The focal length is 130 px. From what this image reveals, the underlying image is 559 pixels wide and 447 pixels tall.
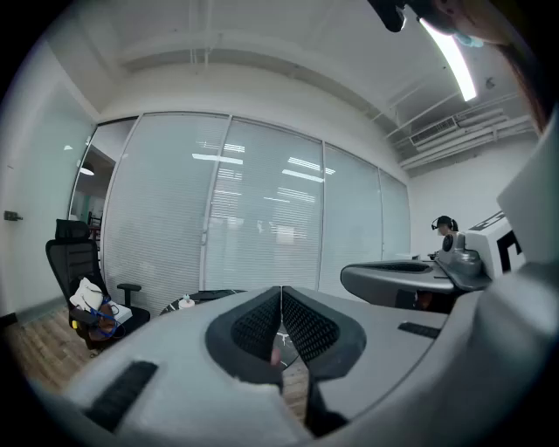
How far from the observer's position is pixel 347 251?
1.365m

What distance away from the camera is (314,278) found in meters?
1.225

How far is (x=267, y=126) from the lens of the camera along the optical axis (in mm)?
1218

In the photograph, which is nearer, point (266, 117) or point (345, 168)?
point (266, 117)

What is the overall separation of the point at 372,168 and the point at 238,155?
183.9 cm

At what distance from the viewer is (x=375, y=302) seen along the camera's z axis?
0.089 metres

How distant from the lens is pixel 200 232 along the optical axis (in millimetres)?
968

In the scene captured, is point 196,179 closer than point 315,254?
Yes

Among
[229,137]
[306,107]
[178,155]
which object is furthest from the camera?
[306,107]

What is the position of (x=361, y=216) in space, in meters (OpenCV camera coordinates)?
(1.000, -0.079, 1.470)

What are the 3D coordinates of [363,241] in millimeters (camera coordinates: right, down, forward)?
(1033, 234, 1453)

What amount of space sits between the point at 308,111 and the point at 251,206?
1.476 meters

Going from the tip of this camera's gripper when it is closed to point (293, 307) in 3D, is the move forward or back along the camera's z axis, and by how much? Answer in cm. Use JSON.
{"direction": "back", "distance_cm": 2.2}

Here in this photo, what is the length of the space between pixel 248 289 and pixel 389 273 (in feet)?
3.768

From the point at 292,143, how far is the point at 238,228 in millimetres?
1034

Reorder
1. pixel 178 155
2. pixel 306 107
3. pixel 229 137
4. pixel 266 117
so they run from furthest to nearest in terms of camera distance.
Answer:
1. pixel 306 107
2. pixel 266 117
3. pixel 229 137
4. pixel 178 155

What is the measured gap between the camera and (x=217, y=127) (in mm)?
1064

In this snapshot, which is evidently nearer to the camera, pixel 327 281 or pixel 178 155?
pixel 178 155

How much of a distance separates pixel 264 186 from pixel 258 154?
13.16 inches

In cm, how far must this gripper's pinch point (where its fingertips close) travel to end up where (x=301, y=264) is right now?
116.0

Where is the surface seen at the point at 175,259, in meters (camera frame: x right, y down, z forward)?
(-0.850, 0.304, 0.886)

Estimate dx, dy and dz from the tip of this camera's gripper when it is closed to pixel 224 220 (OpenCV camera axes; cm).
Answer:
(-45.8, -7.0, 92.5)

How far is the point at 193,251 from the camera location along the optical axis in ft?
3.082

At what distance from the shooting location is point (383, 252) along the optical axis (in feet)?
5.117

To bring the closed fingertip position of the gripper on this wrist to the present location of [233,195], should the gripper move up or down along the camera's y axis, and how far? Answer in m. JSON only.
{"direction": "up", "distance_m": 0.286}

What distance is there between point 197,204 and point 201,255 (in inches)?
16.28

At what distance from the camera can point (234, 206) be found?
106.8 cm
